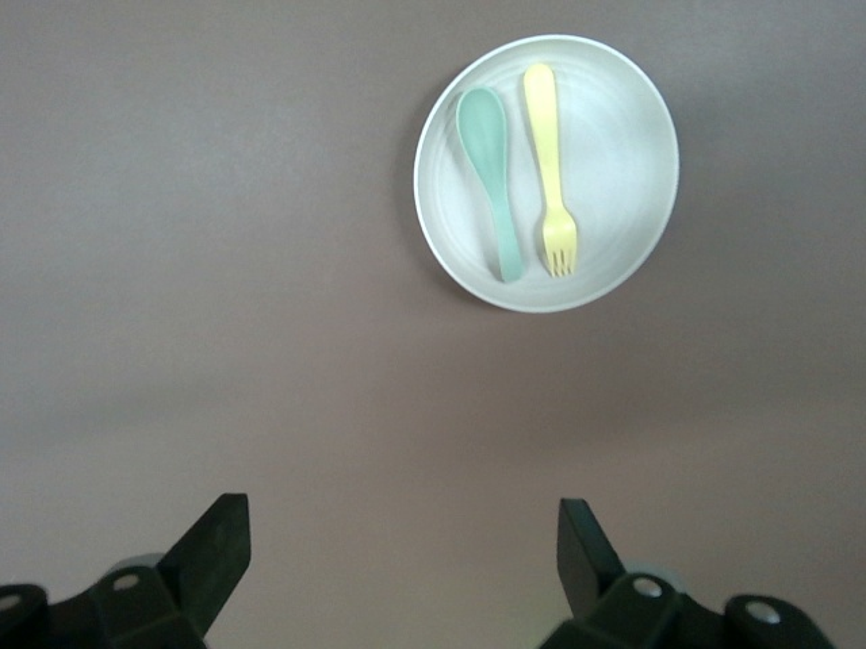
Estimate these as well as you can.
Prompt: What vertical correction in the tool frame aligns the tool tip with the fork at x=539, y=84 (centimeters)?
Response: up 22.2 centimetres

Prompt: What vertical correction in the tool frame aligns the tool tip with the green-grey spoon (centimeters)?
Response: up 19.1 centimetres

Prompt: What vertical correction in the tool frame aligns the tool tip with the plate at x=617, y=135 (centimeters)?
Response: up 19.1 centimetres

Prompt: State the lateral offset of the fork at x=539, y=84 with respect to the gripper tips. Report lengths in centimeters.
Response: right 8.4 centimetres

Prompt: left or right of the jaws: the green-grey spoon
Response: right

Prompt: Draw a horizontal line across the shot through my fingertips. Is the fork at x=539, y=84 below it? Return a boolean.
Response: false

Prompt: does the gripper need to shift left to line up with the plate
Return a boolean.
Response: false

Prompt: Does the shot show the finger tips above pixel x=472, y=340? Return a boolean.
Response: false

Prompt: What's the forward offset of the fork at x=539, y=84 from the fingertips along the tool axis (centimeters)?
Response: approx. 23.6 centimetres

